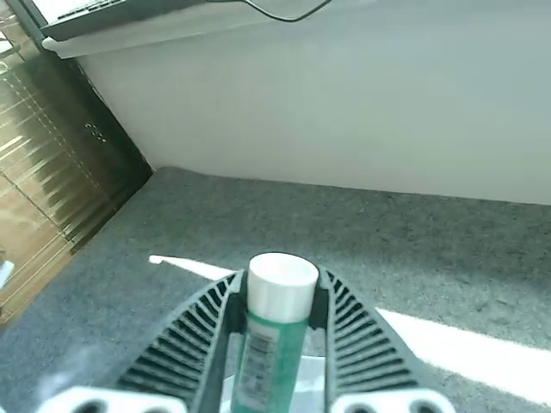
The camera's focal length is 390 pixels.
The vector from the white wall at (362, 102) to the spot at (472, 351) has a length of 0.268 m.
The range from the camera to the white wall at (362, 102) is 0.429 m.
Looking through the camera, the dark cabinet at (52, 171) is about 0.662 m away.
